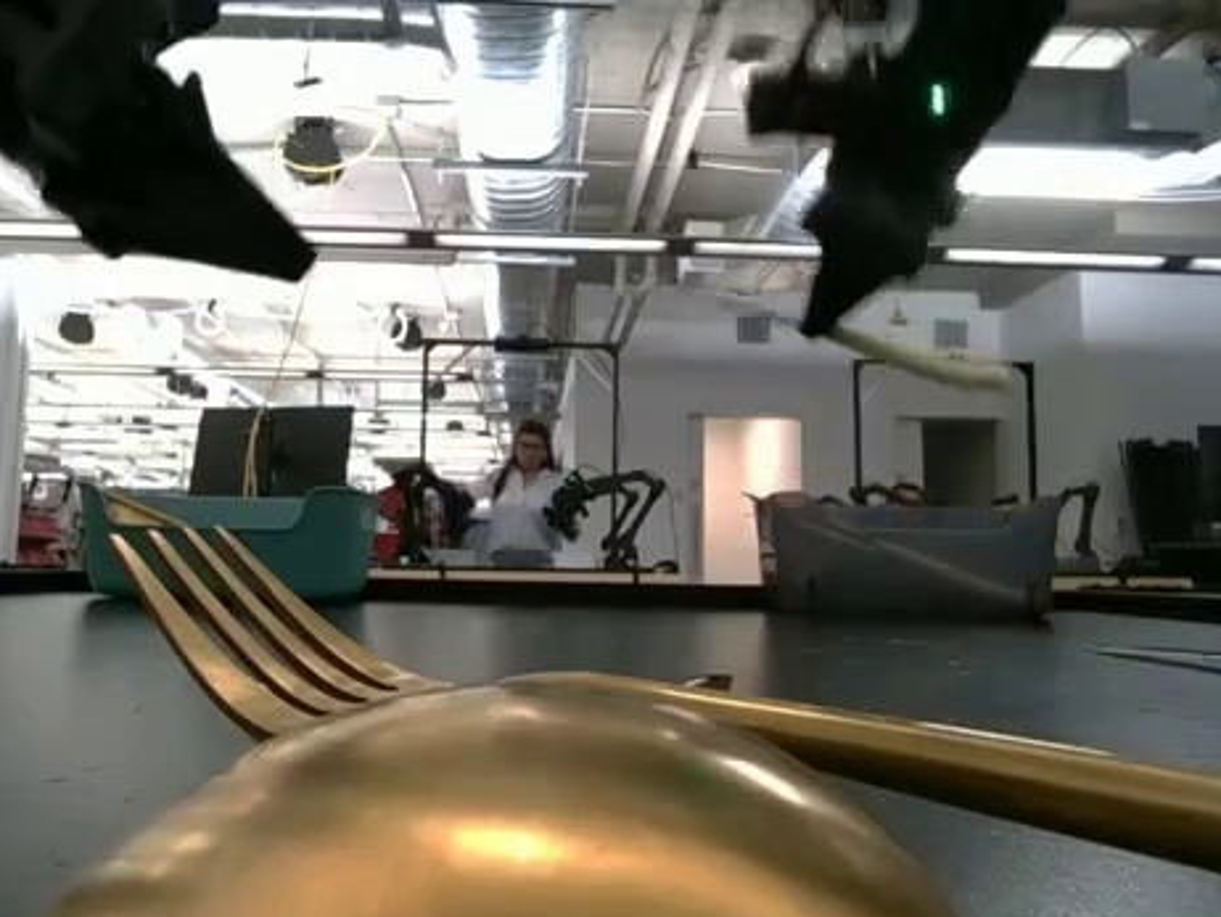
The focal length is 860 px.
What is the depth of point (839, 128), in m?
0.387
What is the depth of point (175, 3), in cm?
26.2
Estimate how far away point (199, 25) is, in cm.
36.9
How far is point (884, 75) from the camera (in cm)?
38.0
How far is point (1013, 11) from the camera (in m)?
0.342
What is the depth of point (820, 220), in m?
0.348
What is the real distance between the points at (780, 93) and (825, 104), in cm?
2.4
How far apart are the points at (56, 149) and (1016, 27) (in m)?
0.357
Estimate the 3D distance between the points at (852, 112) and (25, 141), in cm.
33.2
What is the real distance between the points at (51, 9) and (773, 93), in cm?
27.8
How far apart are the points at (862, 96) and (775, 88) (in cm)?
3.8
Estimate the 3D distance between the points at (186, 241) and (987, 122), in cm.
34.9
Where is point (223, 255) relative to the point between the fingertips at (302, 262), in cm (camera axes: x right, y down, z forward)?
-3.5, -0.4, 0.2
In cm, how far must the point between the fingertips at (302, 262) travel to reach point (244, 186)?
4.4
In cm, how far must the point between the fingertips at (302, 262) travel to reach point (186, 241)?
5.0
